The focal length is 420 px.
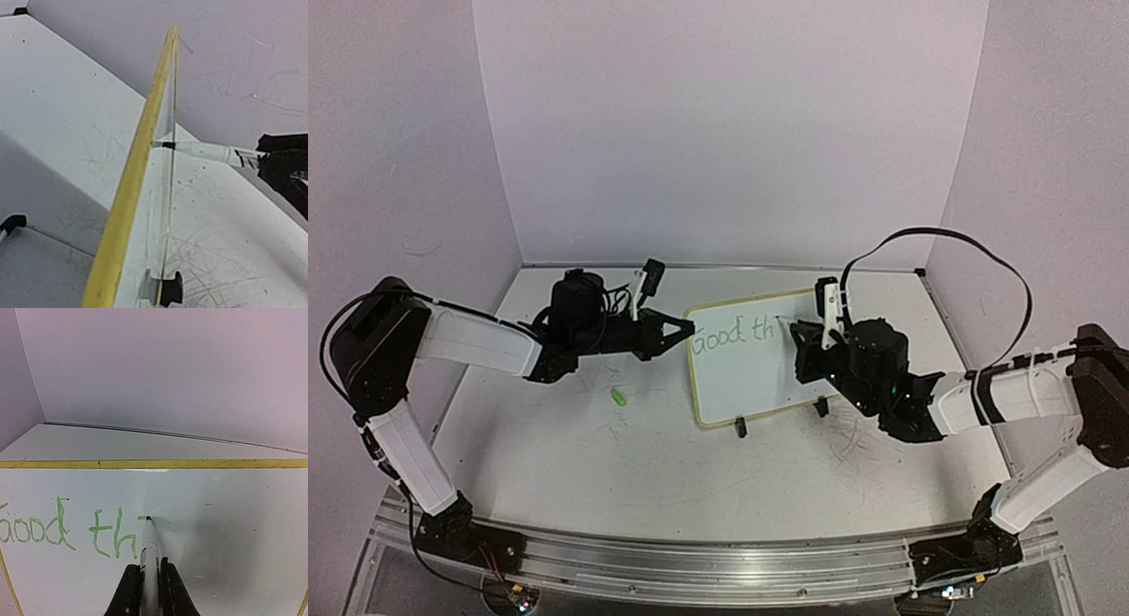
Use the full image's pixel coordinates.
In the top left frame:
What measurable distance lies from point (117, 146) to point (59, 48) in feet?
0.80

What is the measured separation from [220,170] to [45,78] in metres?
0.30

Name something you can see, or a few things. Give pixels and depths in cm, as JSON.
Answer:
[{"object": "marker", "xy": [209, 153], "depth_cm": 22.2}, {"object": "board", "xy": [124, 226], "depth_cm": 9.3}]

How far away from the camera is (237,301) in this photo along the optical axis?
43.3 centimetres

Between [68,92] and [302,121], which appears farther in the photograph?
[302,121]

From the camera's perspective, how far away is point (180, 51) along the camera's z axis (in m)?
0.69

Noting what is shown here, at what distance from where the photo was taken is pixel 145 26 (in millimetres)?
699

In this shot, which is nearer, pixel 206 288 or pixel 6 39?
pixel 206 288

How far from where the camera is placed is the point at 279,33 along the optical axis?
62.8 cm

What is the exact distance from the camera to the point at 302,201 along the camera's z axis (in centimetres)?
21.9

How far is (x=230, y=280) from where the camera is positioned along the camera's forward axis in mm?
453

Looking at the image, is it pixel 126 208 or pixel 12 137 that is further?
pixel 12 137

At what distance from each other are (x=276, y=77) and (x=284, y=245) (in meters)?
0.26

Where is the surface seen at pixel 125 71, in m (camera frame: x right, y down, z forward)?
(-0.049, -0.147, 0.734)

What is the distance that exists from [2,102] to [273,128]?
1.412 feet

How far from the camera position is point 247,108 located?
0.68 m

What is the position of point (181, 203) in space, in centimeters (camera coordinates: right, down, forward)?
(3.5, 6.1, 51.7)

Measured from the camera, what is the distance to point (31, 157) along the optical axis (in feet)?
1.39
